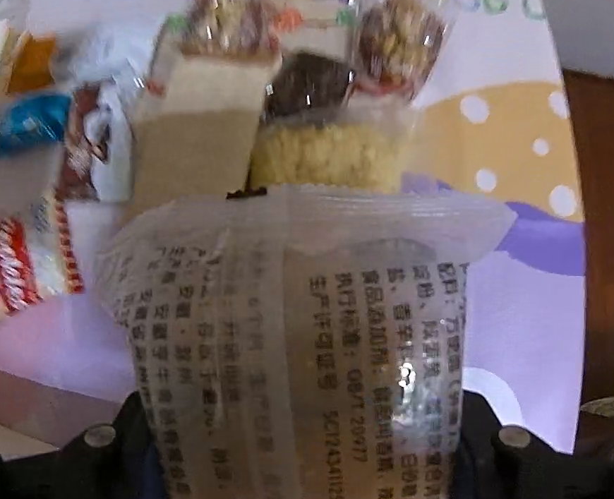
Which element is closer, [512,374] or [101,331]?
[512,374]

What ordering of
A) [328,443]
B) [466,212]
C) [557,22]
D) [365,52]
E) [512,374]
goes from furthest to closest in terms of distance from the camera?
[557,22], [365,52], [512,374], [466,212], [328,443]

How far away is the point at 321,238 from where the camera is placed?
0.090 meters

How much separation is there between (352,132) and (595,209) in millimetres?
947

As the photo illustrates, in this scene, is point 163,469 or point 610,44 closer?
point 163,469

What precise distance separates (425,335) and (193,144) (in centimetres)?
15.9

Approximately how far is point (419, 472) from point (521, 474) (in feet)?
0.070

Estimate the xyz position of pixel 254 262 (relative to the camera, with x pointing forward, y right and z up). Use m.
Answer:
(0.085, -0.010, -0.003)

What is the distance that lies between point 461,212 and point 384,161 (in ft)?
0.289

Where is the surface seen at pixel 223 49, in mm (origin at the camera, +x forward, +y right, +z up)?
(216, -46, 109)

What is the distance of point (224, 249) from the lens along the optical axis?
9.0cm

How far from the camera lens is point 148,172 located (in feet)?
0.658

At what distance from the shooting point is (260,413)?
0.255 ft

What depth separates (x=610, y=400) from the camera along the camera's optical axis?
53.5 centimetres

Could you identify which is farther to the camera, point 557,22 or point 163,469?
point 557,22

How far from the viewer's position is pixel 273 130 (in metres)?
0.203

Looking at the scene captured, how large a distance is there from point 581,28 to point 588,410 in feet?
2.691

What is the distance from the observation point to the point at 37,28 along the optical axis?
27.5 cm

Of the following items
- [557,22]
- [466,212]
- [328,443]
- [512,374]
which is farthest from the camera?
[557,22]

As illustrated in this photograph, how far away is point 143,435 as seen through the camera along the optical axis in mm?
80

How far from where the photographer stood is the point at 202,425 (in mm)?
79

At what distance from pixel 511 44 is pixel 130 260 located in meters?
0.256

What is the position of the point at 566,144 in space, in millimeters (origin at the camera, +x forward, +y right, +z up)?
(214, 152, 61)
